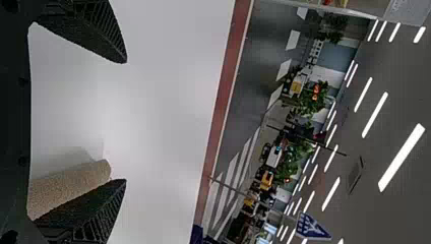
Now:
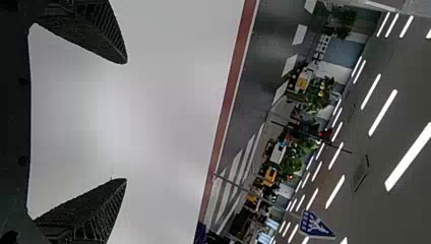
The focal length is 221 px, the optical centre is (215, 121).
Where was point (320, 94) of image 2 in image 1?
[314, 97]
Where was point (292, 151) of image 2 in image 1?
[288, 155]
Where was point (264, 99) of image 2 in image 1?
[259, 103]
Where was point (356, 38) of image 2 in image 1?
[348, 43]
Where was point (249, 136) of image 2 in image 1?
[245, 140]
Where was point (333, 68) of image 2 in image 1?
[327, 72]
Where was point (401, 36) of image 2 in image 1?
[390, 40]
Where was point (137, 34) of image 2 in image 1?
[139, 43]
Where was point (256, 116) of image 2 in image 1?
[252, 120]
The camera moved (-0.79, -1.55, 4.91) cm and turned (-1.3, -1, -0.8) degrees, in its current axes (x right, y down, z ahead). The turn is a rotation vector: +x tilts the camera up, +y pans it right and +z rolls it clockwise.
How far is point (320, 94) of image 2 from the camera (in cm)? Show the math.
In image 1: (314, 97)
Lens distortion: small
Corrected for the turn = (314, 97) rotated by (1.3, 1, 0.8) degrees = (319, 93)
Parallax in x = 319 - 320 = -1 px, too small to triangulate
Estimated depth ≈ 839.5 cm
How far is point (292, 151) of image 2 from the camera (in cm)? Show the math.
In image 1: (288, 155)
Lens distortion: small
Corrected for the turn = (288, 155) rotated by (1.3, 1, 0.8) degrees = (292, 151)
Parallax in x = 292 - 292 = 0 px, too small to triangulate
Estimated depth ≈ 962.0 cm
